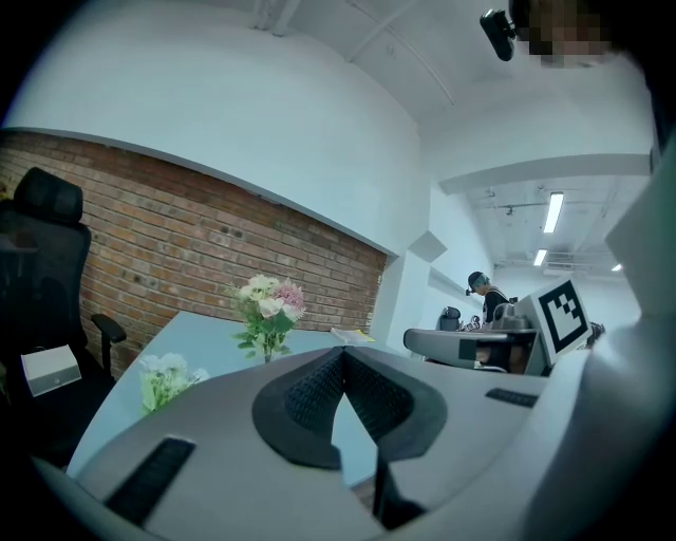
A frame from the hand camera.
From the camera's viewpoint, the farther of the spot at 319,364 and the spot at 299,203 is the spot at 299,203.
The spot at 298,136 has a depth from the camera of 71 cm.
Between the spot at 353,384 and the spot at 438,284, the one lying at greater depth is the spot at 438,284.
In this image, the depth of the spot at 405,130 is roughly 125 cm.
